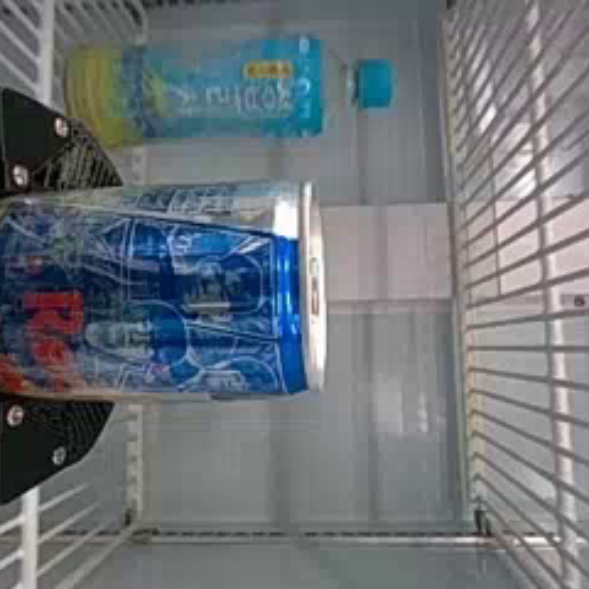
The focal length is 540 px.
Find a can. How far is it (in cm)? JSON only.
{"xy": [111, 293], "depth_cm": 11.7}
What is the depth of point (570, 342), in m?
0.45
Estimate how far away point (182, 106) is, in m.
0.33
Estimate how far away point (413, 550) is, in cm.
39.3
